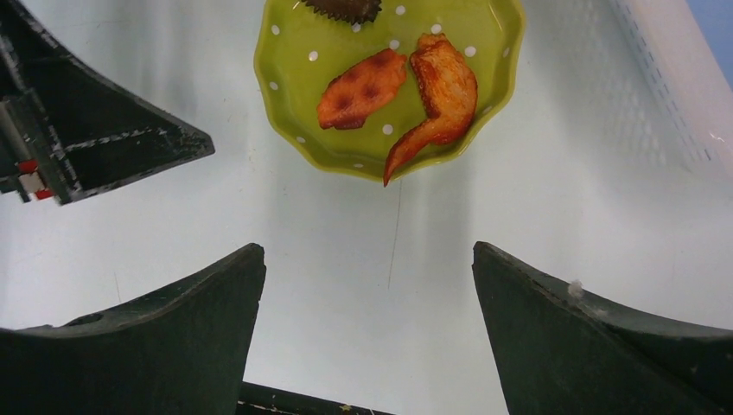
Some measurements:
Q: distance between the overhanging chicken wing near (445,91) and the point at (103,296)?
~35.5cm.
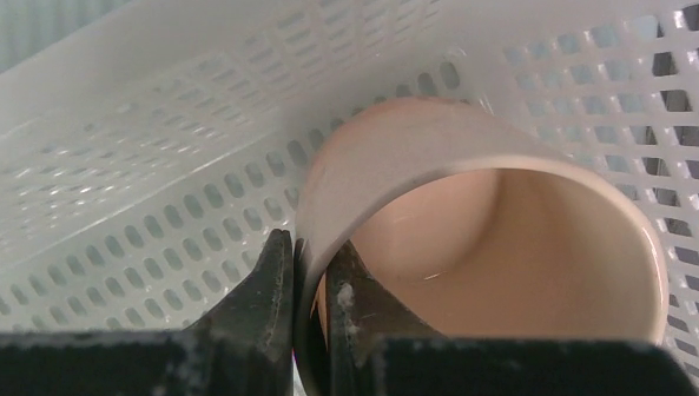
Q: distance between the pink cup near (508,236) and the point at (541,34)?
~6.9cm.
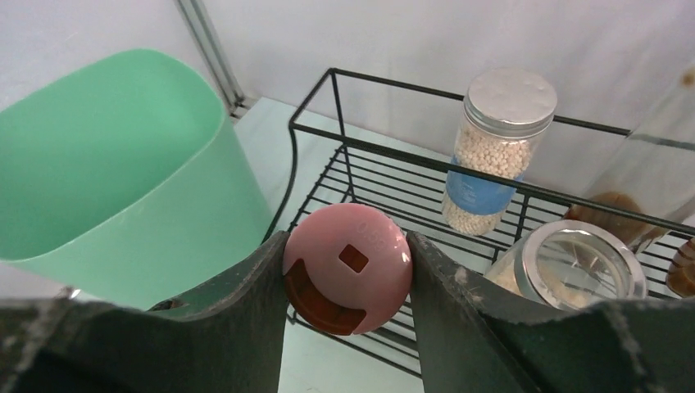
Q: distance between the rack near (393,176) and the pink-lidded jar near (365,282)?
~44.6cm.
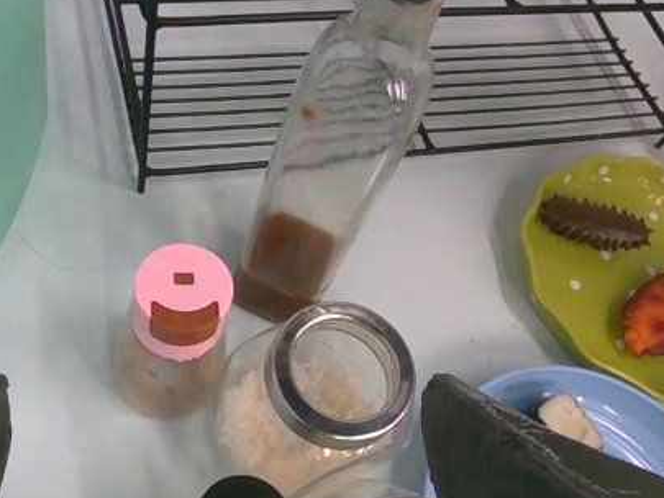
Q: distance between the point at (30,330) and the pink-capped shaker near (179,320)?
~13.6cm.
